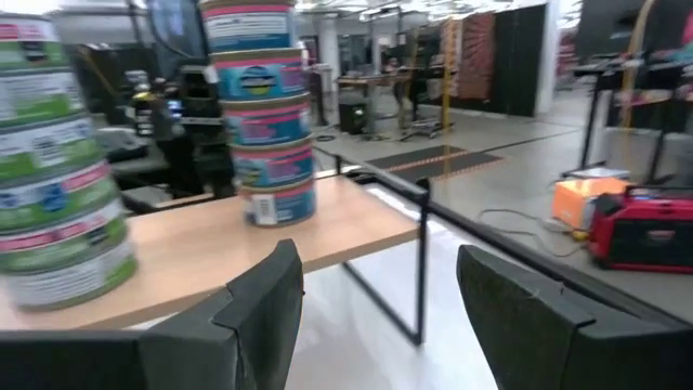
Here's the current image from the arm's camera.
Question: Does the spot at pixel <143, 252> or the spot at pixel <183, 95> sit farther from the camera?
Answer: It would be the spot at pixel <183, 95>.

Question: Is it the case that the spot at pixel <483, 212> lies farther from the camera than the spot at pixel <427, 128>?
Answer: No.

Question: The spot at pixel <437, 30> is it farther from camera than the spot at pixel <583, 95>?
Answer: No.

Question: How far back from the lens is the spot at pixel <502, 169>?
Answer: Depth: 11.5 feet.

